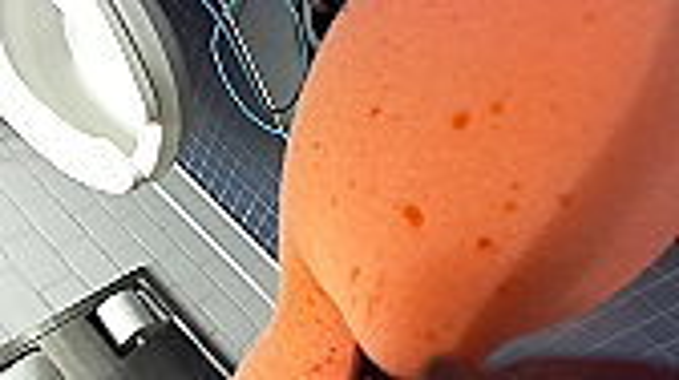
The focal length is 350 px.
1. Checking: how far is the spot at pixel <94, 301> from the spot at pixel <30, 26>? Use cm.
58.4cm
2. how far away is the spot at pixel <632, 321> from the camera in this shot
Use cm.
63.7cm
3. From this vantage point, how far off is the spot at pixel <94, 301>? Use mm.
819mm
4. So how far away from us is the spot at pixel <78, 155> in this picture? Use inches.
23.6in
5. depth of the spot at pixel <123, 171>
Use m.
0.560m
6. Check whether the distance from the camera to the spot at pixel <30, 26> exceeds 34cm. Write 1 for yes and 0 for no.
1
